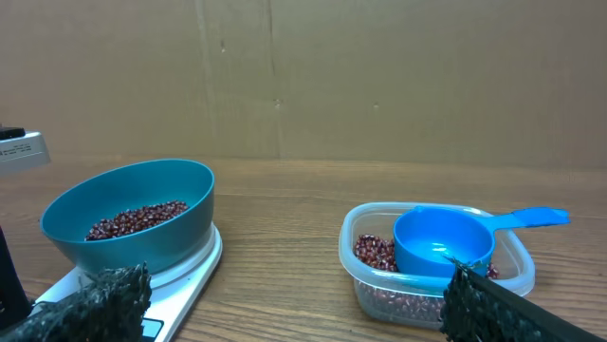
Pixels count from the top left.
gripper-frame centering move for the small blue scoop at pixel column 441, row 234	Right: 0.15 m / down: 0.13 m.
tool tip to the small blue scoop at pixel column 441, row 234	0.28 m.
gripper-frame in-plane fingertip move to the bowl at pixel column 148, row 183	Left: 0.20 m / down: 0.11 m.
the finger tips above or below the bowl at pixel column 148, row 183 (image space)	Below.
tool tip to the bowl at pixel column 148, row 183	0.37 m.
